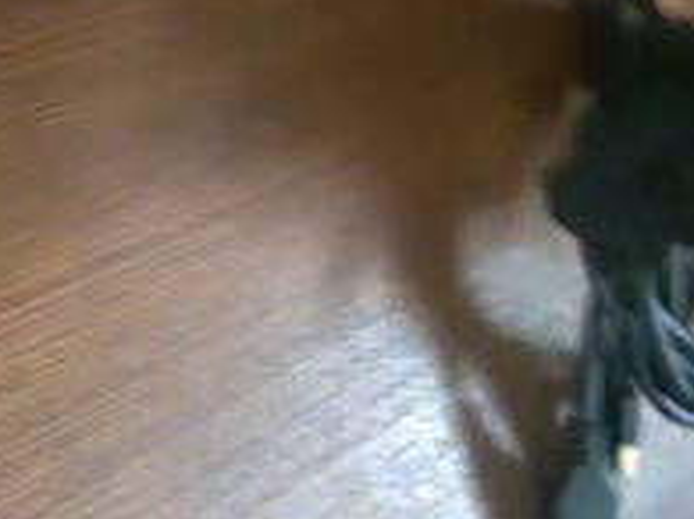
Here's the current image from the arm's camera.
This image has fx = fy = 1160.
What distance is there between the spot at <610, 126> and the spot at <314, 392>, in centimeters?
9.9 cm
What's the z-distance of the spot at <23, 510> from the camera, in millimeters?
243 mm
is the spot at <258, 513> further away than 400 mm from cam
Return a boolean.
false
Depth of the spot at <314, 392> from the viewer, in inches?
11.4 in
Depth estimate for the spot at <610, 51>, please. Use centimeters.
36.0 cm
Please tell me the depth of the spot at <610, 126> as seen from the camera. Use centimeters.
28.8 cm
